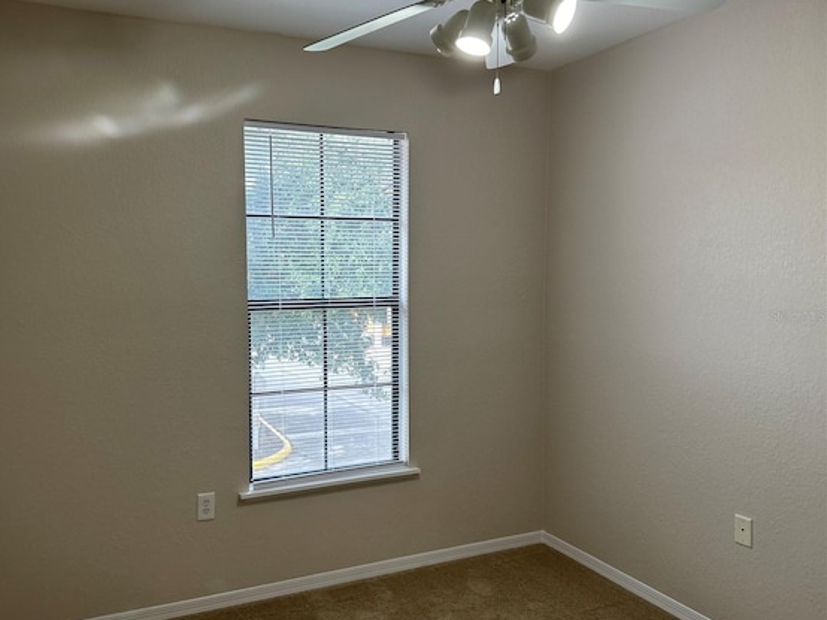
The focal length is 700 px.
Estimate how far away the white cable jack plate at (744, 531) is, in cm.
255.3
